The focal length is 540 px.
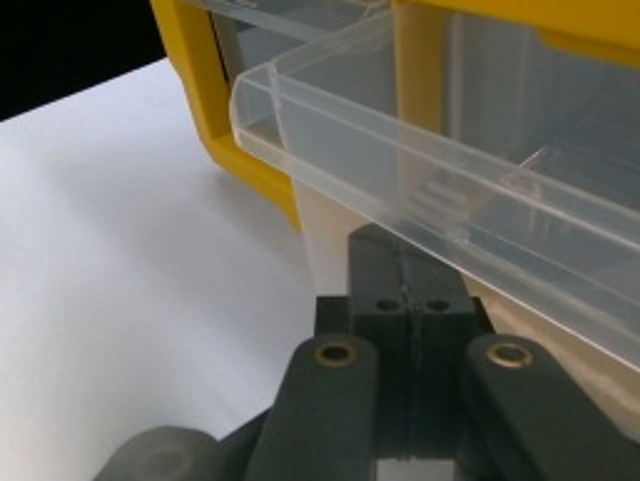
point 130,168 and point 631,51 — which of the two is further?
point 130,168

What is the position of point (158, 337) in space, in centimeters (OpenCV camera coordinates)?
(-6.0, 3.6, 20.5)

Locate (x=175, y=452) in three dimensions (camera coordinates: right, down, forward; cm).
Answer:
(-1.5, 2.3, 5.9)

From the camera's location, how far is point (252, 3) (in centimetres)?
18.1

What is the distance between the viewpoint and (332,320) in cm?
8.8

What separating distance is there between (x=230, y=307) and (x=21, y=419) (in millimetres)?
78

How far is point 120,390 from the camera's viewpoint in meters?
0.190

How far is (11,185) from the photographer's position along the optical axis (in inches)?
12.09

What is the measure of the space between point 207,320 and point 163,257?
4.8 cm

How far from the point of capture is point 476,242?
0.082 meters

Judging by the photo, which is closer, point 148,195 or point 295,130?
point 295,130

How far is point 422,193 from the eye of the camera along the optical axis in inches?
3.38

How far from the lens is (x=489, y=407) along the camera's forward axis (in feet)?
0.207

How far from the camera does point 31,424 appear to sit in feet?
0.603

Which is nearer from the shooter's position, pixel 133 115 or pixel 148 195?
pixel 148 195

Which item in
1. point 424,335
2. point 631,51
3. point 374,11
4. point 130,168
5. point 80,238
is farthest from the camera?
point 130,168

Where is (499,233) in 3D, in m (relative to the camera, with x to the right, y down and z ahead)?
(0.026, -0.001, 0.077)

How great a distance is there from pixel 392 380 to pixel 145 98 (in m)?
0.344

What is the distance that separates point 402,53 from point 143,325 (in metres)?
0.141

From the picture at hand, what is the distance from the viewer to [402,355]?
80 mm

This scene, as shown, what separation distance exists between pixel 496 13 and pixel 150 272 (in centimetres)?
17.5

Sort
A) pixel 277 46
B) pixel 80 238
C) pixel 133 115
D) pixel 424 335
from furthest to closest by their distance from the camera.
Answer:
pixel 133 115 > pixel 80 238 > pixel 277 46 > pixel 424 335

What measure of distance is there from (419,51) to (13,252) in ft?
0.696
